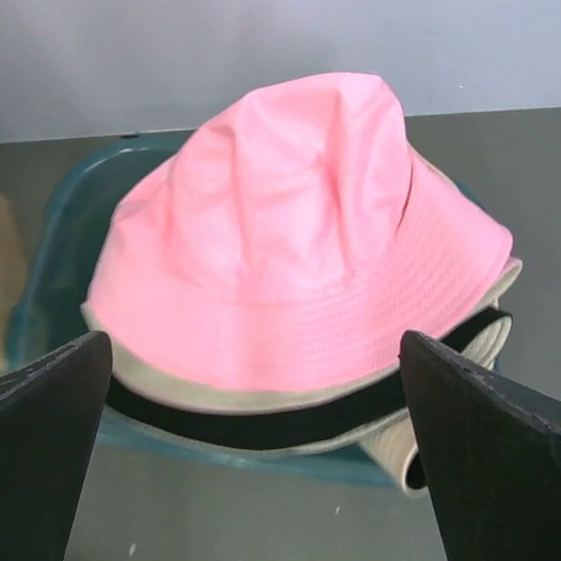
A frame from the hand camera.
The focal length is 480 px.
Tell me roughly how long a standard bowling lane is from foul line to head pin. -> It is about 18 metres, or 60 feet, long.
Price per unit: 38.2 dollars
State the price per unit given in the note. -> 38.2 dollars
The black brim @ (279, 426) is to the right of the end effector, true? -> yes
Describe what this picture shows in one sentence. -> A pink bucket hat sits on top of other hats with black and tan brims in a teal container, with two dark gripper fingers in the foreground.
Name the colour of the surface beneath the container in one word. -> Grey
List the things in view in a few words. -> Stacked bucket hats, teal container, gripper fingers
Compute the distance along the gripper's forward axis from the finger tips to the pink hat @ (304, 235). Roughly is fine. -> The pink hat @ (304, 235) is 15 cm ahead.
